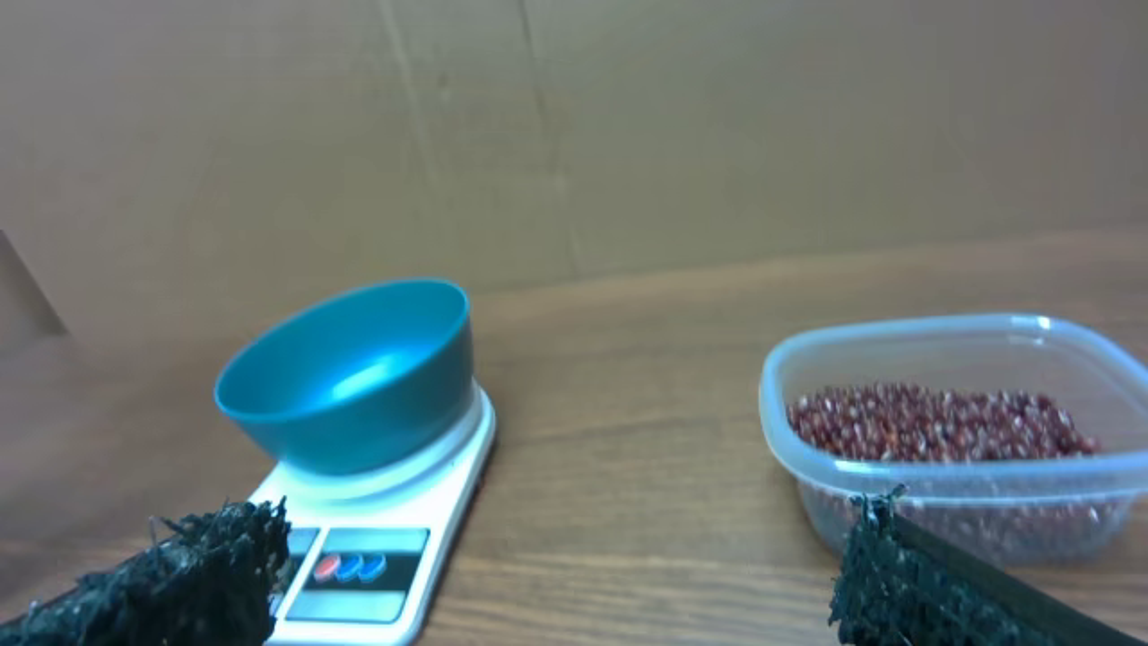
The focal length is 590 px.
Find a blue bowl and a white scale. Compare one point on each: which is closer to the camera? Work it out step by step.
Blue bowl: pixel (329, 357), depth ≈ 44.3 cm
White scale: pixel (377, 519), depth ≈ 34.1 cm
Compare the depths: 34.1 < 44.3
Answer: white scale
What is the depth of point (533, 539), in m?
0.333
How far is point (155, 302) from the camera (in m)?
0.784
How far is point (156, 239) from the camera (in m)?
0.734
